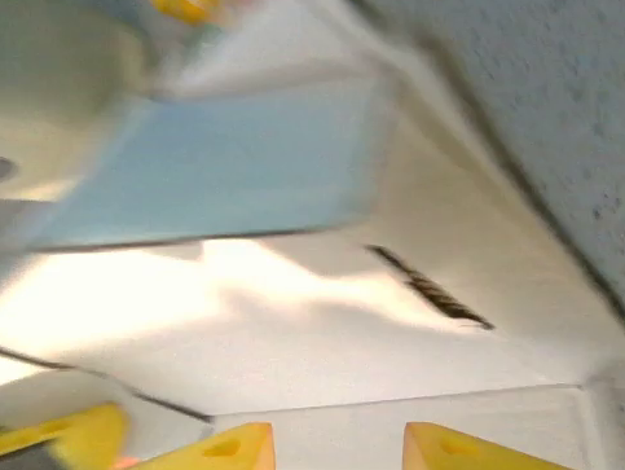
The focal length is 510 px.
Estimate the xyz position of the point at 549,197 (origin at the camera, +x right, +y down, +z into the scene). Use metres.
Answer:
(0.108, -0.017, 0.228)

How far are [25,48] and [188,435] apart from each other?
0.835 ft

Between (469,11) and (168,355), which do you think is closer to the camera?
(168,355)

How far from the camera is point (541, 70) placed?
0.231m

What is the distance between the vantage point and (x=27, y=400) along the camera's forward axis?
20.5cm

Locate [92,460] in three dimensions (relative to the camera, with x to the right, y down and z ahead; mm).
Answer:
(-93, 96, 212)

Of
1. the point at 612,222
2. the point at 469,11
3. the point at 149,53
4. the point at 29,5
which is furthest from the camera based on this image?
the point at 149,53

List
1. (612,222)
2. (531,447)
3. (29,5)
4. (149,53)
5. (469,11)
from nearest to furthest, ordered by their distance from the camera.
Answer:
(531,447) → (612,222) → (469,11) → (29,5) → (149,53)

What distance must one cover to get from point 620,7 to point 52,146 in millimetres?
328

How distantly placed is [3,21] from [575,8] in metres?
0.318

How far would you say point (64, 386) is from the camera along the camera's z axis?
0.683ft

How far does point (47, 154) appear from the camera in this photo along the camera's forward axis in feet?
1.131

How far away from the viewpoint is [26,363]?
7.55 inches

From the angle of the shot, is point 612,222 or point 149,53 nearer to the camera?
point 612,222

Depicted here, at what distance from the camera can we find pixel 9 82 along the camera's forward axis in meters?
0.310

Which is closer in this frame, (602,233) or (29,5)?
(602,233)

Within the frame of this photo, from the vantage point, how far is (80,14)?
0.366 metres

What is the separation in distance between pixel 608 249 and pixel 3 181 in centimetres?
37.1

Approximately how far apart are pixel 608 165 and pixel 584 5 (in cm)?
7.1

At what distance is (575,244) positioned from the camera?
22.1 cm

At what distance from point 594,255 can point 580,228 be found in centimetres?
1.3

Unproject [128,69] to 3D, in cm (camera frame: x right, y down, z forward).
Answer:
(-13.6, -12.2, 38.4)

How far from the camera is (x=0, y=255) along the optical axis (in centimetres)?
60.5
